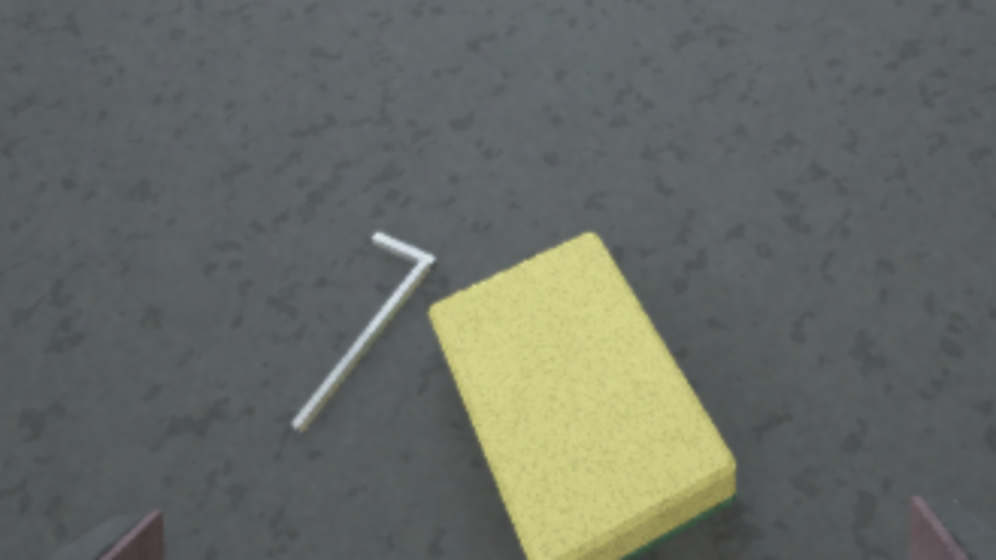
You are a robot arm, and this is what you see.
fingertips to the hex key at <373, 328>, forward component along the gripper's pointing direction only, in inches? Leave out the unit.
7.8
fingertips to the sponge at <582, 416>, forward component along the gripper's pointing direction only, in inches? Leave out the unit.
5.6
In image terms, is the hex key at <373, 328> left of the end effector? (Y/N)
Y
